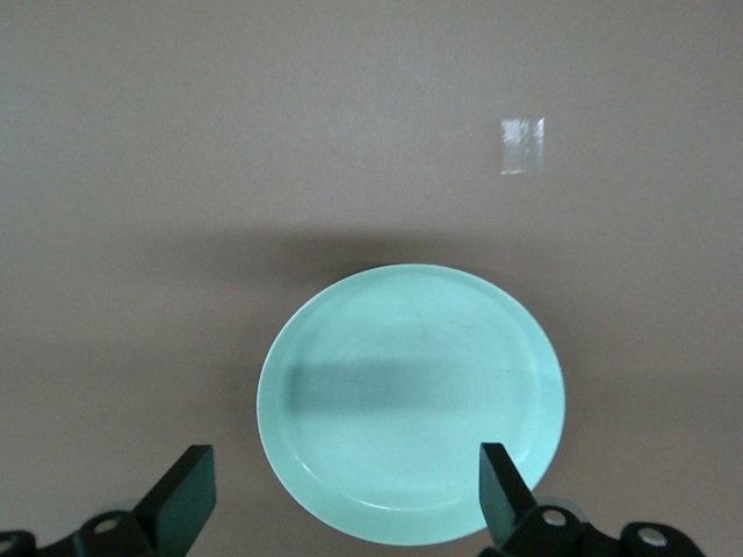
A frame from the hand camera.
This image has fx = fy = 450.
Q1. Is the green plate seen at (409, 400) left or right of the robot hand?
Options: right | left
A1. right

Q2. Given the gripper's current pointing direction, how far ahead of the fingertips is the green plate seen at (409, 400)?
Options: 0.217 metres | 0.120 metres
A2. 0.120 metres

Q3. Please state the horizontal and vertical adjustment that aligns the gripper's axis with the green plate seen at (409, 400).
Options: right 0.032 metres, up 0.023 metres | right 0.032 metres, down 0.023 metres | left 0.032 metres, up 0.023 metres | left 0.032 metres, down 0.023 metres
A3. right 0.032 metres, down 0.023 metres

